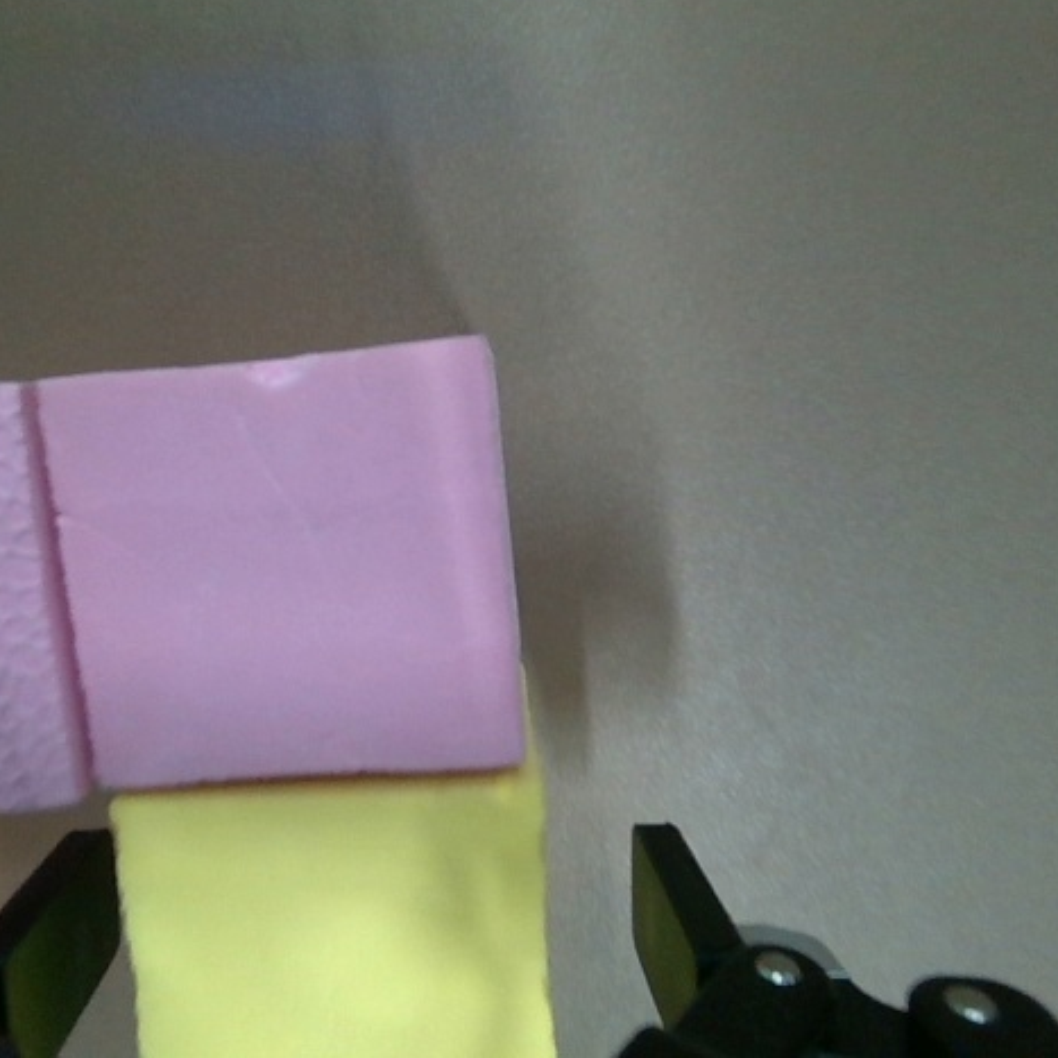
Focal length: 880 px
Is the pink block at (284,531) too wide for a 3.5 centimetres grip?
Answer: yes
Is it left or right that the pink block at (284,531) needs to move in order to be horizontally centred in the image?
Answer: right
